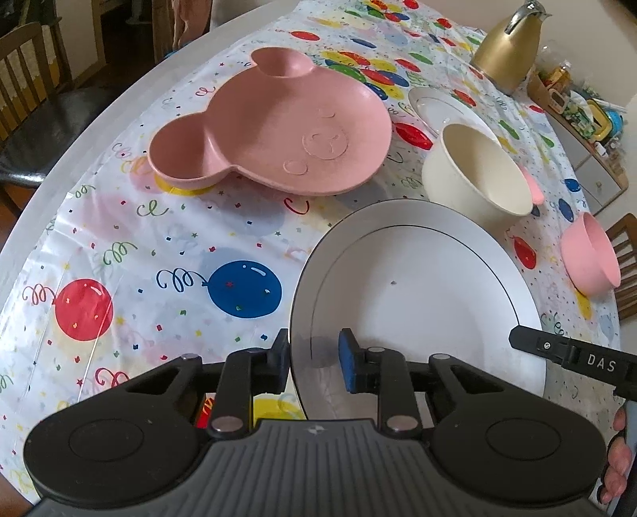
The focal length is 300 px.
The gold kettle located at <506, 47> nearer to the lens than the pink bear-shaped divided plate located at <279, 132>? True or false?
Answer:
false
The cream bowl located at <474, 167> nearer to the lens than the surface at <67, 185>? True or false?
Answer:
false
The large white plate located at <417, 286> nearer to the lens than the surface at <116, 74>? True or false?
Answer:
true
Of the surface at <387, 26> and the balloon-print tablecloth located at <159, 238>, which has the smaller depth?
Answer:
balloon-print tablecloth located at <159, 238>
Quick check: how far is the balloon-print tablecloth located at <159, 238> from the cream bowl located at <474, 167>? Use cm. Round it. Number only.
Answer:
31
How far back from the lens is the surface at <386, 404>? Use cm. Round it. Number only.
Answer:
7
